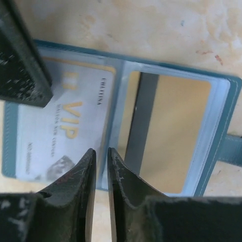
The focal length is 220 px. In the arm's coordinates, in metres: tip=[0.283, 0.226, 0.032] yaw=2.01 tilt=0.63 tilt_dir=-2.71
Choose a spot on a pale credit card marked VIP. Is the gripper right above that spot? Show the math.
Pale credit card marked VIP: at (60, 131)
Where the gripper would land: (101, 149)
Gap right in the image ≈ -0.029 m
Gap up in the image ≈ 0.013 m
Image right, in the arm's axes = (cos(yaw), sin(yaw)) = (cos(2.01), sin(2.01)) = (-0.425, 0.905)
Image up, in the arm's axes = (-sin(yaw), cos(yaw)) = (-0.905, -0.425)
Move = gap right * image right + gap up * image up = -0.029 * (-0.425, 0.905) + 0.013 * (-0.905, -0.425) = (0.001, -0.032) m
New position = tip + move = (0.283, 0.226) + (0.001, -0.032) = (0.284, 0.194) m
Distance to move = sqrt(0.001^2 + (-0.032)^2) = 0.032 m
Lined up (within 0.02 m)? 0.032 >= 0.02, so no
